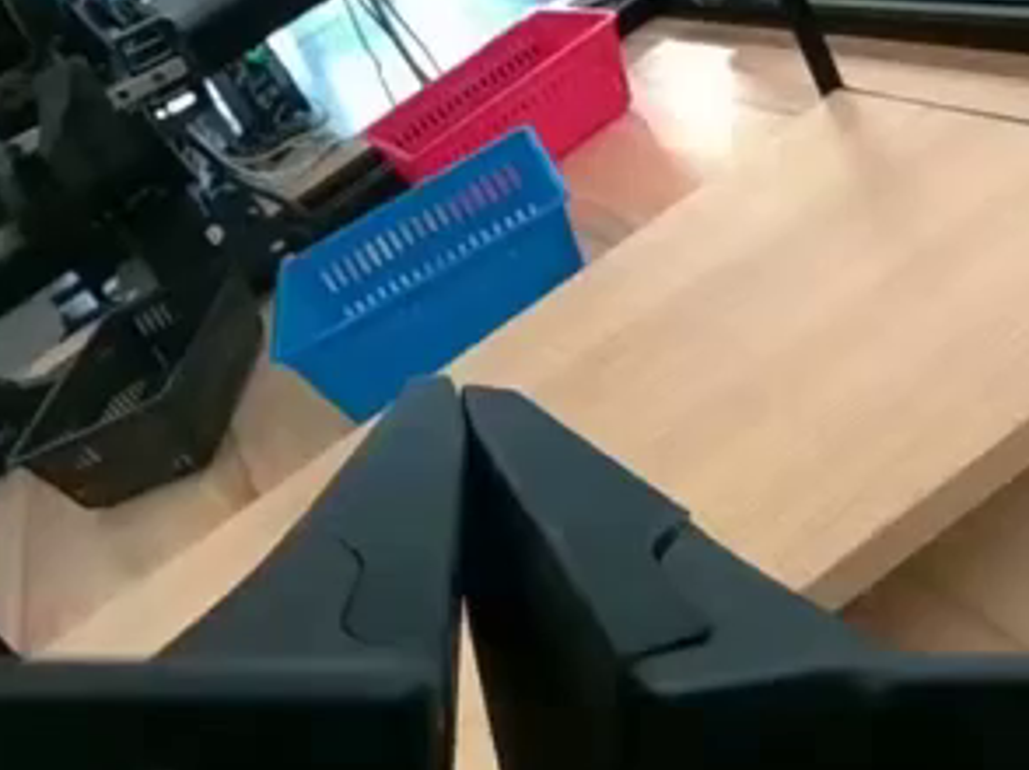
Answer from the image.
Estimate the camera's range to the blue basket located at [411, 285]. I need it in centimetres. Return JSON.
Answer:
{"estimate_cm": 41.1}
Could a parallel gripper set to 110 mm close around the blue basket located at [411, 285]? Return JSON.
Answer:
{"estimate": true}
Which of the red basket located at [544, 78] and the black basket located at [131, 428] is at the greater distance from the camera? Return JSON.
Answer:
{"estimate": "red basket"}
